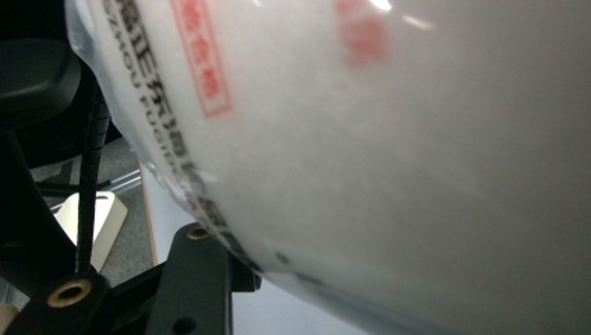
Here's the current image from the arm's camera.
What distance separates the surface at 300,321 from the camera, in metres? It's 0.15 metres away.
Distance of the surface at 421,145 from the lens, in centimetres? About 4 centimetres from the camera.
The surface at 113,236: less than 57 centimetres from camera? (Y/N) N
